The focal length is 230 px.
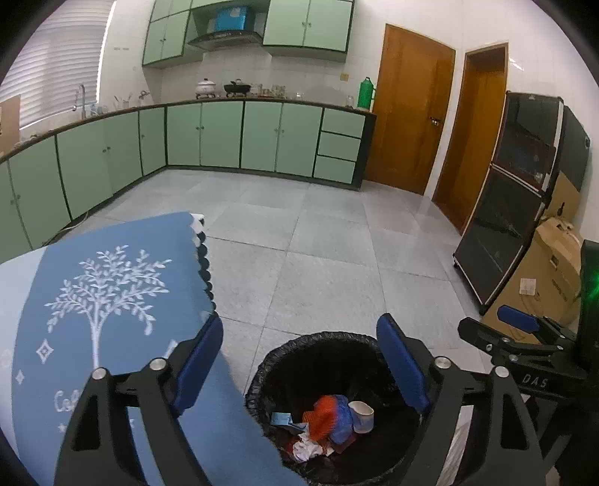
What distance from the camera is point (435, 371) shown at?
2.57 inches

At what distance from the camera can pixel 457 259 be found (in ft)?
4.045

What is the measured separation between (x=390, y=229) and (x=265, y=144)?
1.359 m

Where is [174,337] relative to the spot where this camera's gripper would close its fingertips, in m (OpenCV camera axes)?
(-0.121, 0.046, 0.057)

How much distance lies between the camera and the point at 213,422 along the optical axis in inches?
5.24

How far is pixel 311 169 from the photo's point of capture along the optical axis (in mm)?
2060

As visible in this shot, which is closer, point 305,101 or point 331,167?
point 305,101

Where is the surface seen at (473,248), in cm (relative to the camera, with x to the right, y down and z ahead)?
(104.6, -3.4, 109.2)

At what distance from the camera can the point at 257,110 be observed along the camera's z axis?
5.846 ft

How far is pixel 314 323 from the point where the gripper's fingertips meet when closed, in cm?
75.7

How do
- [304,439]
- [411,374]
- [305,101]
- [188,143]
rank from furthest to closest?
[188,143] > [305,101] > [304,439] > [411,374]

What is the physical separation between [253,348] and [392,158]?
250.1 cm

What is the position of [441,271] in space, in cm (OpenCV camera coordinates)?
(88.2, 10.9, 123.3)

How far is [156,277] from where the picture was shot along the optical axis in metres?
0.246

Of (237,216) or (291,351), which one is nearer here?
(291,351)

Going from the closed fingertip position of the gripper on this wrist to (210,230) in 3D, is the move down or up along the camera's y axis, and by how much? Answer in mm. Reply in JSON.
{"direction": "up", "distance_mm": 174}

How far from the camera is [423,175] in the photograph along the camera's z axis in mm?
2409

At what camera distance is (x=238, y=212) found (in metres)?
1.489

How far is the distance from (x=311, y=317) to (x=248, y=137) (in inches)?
71.16

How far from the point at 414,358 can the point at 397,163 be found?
2792 mm

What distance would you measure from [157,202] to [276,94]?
4.713 feet

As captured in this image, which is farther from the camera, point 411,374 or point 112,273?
point 112,273

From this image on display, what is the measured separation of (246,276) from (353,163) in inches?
60.16

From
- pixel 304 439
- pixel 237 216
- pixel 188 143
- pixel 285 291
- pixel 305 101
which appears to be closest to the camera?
pixel 304 439

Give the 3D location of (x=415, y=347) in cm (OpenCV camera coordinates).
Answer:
(4.9, 3.9, 8.3)

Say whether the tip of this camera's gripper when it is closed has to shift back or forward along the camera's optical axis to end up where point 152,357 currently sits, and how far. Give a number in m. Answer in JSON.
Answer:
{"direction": "forward", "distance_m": 0.035}

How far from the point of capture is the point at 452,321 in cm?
91.0
